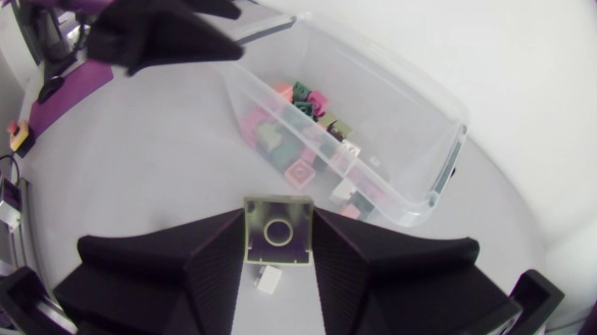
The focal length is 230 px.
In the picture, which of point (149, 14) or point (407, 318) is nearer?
point (407, 318)

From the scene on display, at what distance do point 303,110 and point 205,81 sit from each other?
237 millimetres

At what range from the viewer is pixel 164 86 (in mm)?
426

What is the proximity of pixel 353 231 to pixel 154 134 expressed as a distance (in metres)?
0.408

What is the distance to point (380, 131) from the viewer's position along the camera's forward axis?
1.117 ft

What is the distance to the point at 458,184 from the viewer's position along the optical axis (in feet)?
1.253

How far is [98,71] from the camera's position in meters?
0.410

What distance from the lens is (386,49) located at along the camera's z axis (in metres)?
0.262

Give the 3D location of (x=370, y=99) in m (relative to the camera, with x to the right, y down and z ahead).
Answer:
(0.107, -0.098, 0.317)

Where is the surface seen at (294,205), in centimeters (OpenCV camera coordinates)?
(-0.2, 1.6, 9.8)

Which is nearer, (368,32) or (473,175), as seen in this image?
(473,175)

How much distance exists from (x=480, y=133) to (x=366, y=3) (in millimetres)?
425

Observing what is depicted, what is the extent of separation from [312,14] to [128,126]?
393 millimetres

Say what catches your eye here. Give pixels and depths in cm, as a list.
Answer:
- brick (279,228): 9.9 cm

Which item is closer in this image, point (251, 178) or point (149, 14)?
point (149, 14)

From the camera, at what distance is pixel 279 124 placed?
0.234m

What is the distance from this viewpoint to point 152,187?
31.0 cm

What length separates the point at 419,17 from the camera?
385mm
